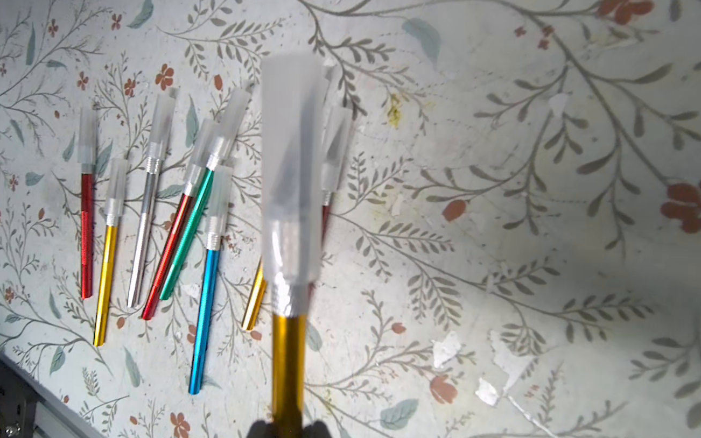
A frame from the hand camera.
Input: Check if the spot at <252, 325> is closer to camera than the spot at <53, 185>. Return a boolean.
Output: true
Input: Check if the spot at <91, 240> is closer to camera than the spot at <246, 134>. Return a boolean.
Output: false
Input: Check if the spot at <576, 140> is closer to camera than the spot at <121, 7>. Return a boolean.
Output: true
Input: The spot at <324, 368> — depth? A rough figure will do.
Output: 20 centimeters
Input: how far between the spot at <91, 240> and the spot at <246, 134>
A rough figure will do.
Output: 16 centimeters
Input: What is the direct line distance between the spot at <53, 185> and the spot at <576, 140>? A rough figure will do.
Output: 37 centimeters
